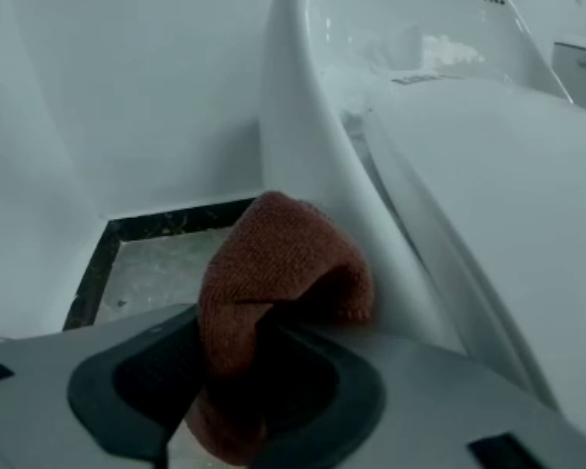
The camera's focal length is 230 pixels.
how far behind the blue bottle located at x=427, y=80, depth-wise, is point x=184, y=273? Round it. I don't see the blue bottle anywhere in the frame.
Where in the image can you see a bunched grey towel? I can't find the bunched grey towel in this picture.
The cloth is how far from the camera? Round it. 8 cm
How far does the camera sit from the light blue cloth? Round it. I can't tell, because I don't see any light blue cloth.
